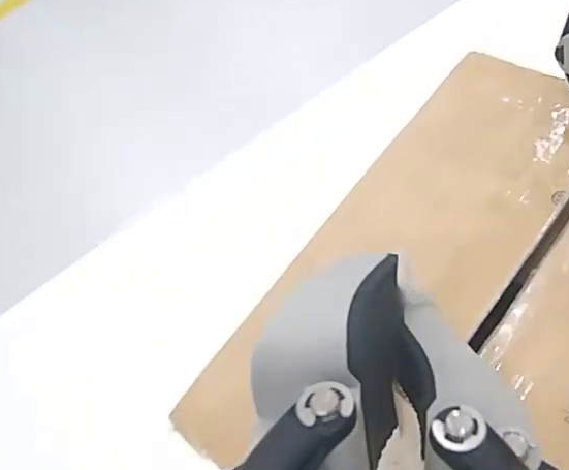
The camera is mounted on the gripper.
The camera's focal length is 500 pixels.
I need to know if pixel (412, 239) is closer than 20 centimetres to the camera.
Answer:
No
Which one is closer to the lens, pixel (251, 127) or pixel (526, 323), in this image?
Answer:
Pixel (526, 323).
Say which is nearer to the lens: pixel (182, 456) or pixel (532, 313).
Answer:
I'd say pixel (532, 313).
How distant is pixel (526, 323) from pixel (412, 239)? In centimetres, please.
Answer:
About 8.2 centimetres apart.
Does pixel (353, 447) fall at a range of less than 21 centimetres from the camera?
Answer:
Yes
